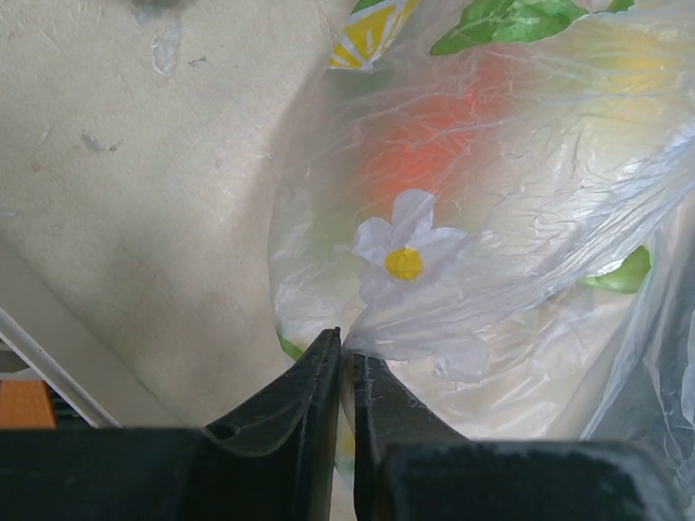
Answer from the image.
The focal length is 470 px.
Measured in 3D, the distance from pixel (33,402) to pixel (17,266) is 6.3 centimeters.
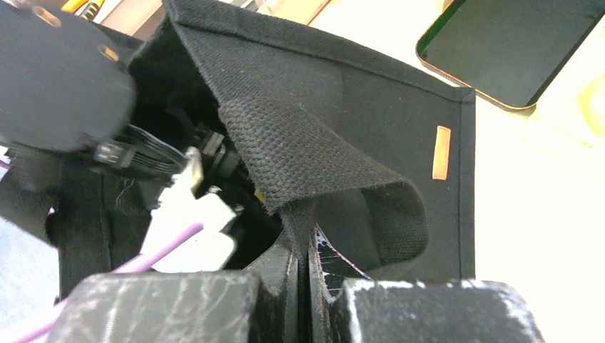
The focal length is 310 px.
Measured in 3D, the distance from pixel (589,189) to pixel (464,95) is 18.1 centimeters.
